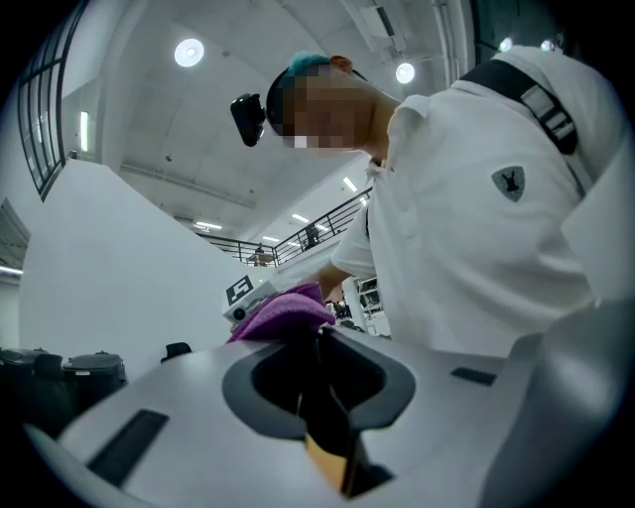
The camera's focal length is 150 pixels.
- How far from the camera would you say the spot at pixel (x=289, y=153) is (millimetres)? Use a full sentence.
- The spot at pixel (x=289, y=153) appears at a camera distance of 4078 millimetres.
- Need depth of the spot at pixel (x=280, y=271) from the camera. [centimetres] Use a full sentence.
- The spot at pixel (x=280, y=271) lies at roughly 520.2 centimetres from the camera.
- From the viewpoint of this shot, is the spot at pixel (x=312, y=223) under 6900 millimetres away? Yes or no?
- yes
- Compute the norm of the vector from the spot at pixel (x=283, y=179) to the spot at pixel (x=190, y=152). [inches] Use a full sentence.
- Measured in 3D, the distance from the spot at pixel (x=283, y=179) to the spot at pixel (x=190, y=152) is 122.2 inches.
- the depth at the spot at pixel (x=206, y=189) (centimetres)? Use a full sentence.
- The spot at pixel (x=206, y=189) is at a depth of 445.7 centimetres.
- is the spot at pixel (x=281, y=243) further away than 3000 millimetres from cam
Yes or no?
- yes
